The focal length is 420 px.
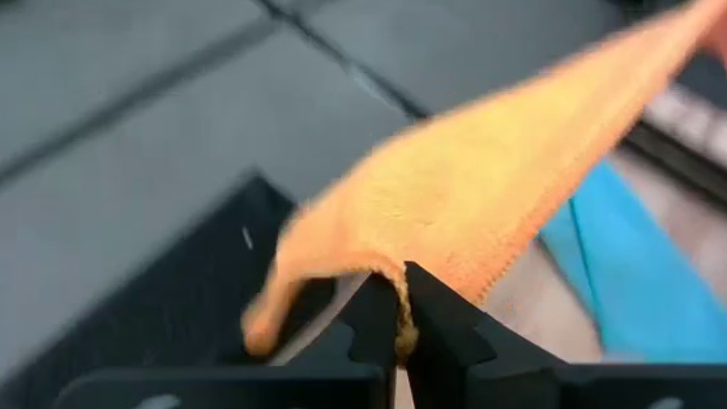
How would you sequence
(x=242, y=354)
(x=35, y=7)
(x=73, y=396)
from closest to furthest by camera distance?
(x=73, y=396) < (x=242, y=354) < (x=35, y=7)

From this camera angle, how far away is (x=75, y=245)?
1.374 meters

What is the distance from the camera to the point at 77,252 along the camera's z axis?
1361mm

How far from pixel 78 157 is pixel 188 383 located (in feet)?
6.078

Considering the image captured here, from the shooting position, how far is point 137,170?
5.047ft

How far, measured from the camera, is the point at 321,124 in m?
1.721

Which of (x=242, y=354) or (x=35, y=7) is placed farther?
(x=35, y=7)

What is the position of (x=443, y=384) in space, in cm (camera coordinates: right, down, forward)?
(1.3, 2.9, 6.8)

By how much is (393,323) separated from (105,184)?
1710mm

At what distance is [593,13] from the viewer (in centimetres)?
225.0

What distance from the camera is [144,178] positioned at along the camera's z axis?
5.001ft

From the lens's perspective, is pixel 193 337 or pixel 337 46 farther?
pixel 337 46

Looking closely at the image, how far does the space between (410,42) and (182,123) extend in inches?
43.49

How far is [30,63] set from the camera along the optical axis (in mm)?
1764

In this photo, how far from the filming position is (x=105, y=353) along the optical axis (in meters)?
0.690

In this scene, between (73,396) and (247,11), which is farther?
(247,11)

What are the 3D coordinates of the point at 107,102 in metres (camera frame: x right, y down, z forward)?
(-1.044, -0.415, 1.693)

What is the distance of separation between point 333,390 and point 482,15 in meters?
2.422

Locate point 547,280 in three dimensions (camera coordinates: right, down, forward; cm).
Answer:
(22.8, 9.4, 52.6)

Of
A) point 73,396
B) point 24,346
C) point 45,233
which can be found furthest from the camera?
point 45,233

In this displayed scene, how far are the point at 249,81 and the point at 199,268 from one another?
1.234m

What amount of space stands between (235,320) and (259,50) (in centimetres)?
150.9

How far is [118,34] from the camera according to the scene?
1891 millimetres
